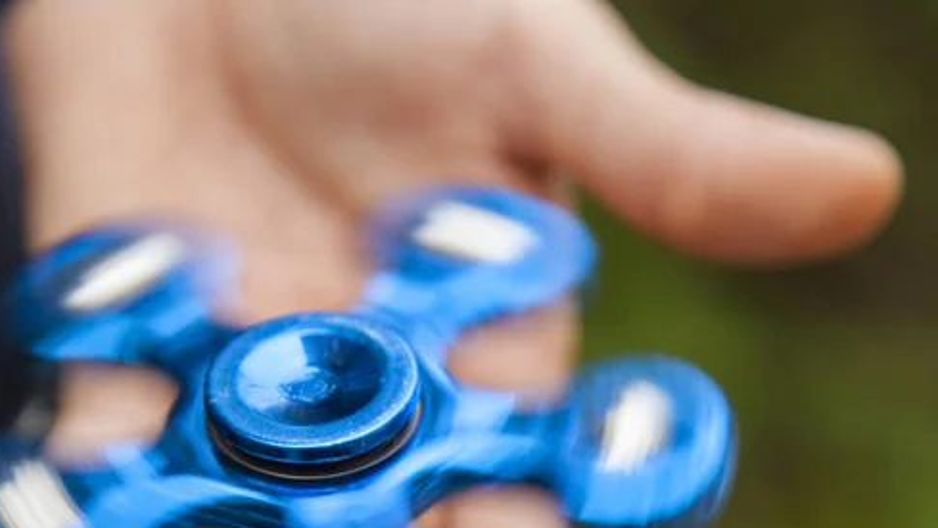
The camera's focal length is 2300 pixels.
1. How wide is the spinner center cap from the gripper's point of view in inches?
About 0.7 inches
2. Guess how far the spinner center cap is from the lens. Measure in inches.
About 8.2 inches
